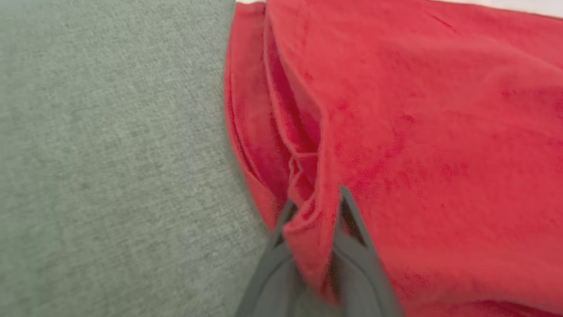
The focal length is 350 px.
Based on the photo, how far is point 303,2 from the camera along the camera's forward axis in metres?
0.152

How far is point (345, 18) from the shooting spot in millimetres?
148

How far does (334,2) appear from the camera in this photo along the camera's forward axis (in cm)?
15.3

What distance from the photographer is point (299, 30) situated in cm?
14.2

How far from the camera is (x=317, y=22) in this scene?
0.146 metres
